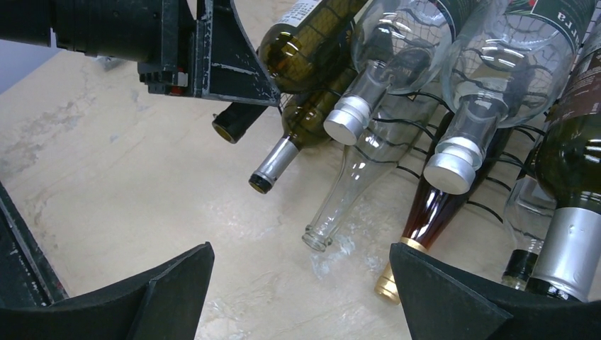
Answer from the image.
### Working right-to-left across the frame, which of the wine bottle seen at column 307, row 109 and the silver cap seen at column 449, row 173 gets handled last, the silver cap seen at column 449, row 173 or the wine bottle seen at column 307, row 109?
the wine bottle

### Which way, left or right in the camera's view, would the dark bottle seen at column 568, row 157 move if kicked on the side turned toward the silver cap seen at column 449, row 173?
right

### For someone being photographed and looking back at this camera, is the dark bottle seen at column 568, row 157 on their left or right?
left

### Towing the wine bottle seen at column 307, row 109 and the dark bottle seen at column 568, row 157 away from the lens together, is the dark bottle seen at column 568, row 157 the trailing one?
yes

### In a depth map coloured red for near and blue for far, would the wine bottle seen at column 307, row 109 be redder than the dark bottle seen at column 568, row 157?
no

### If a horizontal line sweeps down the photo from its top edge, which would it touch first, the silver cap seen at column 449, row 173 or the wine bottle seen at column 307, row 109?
the wine bottle

